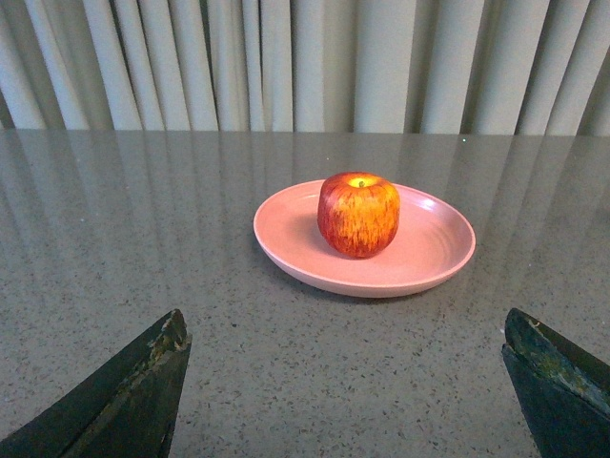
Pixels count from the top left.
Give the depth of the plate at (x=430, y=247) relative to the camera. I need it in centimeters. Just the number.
34.8
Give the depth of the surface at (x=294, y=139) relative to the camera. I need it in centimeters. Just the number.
66.9
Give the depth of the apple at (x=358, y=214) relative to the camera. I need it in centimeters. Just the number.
29.7
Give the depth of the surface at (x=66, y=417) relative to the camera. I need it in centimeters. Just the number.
6.4
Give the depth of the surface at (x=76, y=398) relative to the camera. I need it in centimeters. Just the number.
6.7
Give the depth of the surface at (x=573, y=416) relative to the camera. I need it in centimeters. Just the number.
7.6
